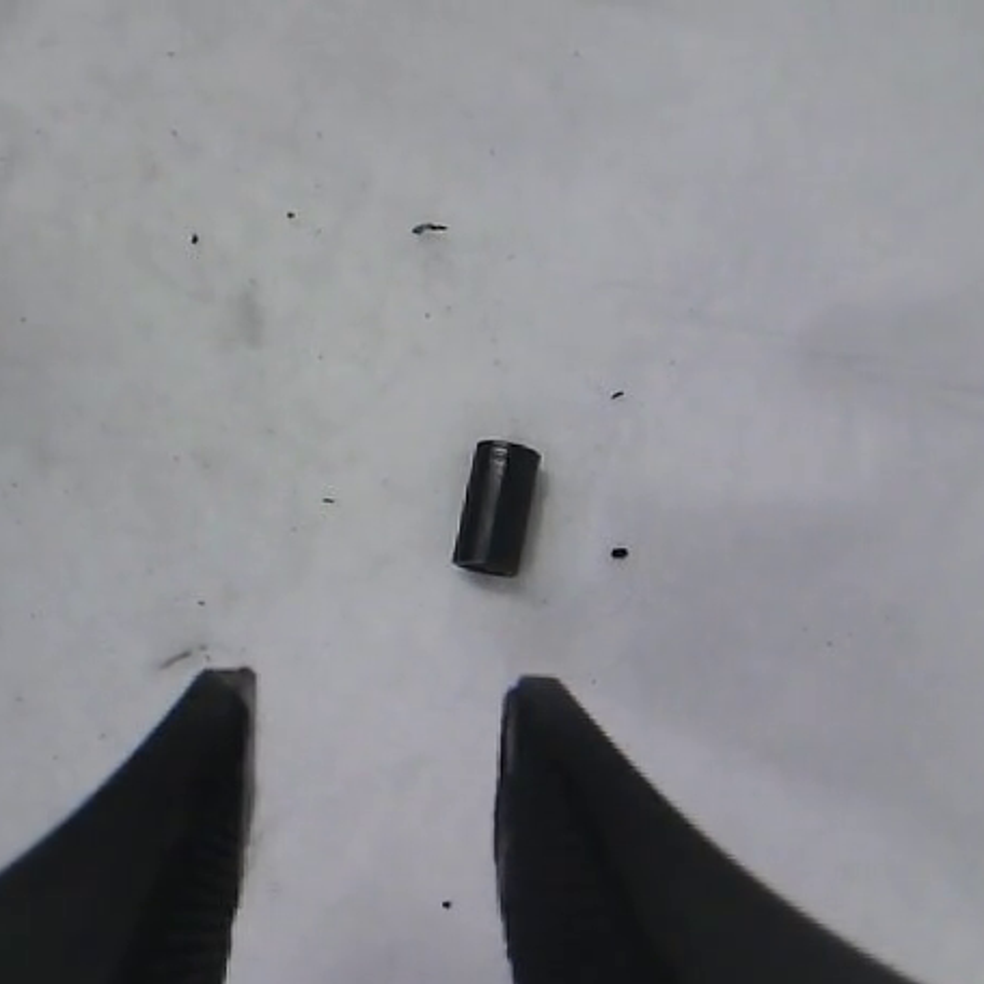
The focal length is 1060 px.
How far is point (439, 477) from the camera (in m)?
0.301
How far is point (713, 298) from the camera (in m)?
0.306
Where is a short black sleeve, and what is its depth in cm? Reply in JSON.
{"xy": [499, 506], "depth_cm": 28.0}
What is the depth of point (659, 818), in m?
0.087
